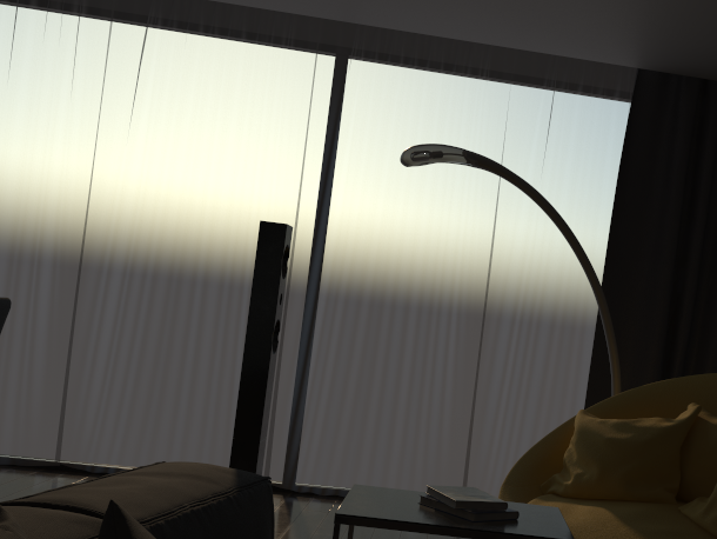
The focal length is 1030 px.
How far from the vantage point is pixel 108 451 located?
5.82 m

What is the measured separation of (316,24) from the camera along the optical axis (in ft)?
19.3

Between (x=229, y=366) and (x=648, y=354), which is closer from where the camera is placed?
(x=648, y=354)

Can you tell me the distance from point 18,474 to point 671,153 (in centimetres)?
382

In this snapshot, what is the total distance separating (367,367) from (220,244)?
1047 mm

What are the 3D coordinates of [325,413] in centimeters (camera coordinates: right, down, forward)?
(-18, 80, 583)

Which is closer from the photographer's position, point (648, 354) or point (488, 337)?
point (648, 354)

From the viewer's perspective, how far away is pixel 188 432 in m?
5.76

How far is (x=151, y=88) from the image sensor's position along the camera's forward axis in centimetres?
588

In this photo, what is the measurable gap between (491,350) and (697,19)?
87.9 inches

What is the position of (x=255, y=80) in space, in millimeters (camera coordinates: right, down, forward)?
(-547, -1027, 5834)

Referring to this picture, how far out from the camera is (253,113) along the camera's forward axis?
19.1 feet

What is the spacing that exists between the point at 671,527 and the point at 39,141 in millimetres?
3965

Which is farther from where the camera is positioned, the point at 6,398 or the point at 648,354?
the point at 6,398

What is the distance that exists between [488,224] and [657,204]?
0.96 metres

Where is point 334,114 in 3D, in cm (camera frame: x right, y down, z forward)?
(-13, -86, 588)

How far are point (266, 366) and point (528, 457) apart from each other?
1856 millimetres

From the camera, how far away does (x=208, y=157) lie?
589 cm

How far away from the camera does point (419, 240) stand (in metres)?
5.79

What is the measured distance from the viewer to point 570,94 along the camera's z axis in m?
5.88

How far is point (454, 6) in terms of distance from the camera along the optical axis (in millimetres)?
4809
